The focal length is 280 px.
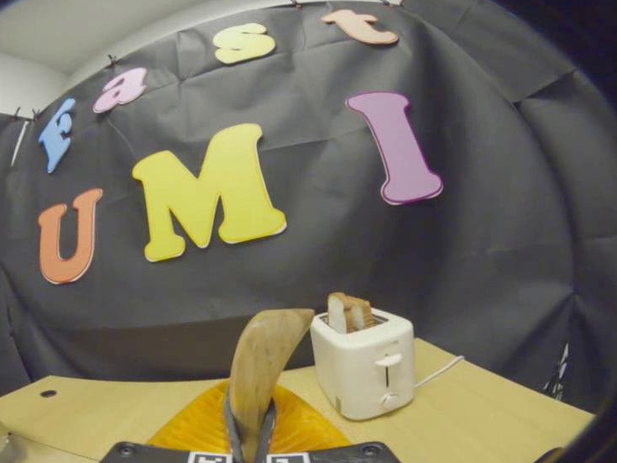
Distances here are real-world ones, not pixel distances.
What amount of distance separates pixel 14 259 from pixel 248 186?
979 mm

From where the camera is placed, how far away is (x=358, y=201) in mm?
565

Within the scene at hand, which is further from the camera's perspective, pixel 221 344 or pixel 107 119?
pixel 107 119

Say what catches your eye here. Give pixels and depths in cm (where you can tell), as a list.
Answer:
- wooden spoon (261, 355)
- toaster (364, 364): 31.8 cm
- wooden counter (492, 448)

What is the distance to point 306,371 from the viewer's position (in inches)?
21.12

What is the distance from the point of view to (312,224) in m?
0.57

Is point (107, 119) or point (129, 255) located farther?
point (107, 119)

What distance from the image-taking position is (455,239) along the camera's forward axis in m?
0.57

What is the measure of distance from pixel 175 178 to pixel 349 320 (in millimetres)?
539

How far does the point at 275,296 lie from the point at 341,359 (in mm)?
257

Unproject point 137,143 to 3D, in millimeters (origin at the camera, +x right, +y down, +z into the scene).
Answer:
(-473, -323, 665)

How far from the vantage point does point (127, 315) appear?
1.833 feet

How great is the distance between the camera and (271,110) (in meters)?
0.63

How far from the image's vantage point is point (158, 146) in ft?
2.13

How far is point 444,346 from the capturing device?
21.94 inches

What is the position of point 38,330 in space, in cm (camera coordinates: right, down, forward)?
(-93.2, 35.1, 54.9)

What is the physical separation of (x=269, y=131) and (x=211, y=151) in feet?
0.49

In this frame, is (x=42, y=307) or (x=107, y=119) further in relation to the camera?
(x=107, y=119)
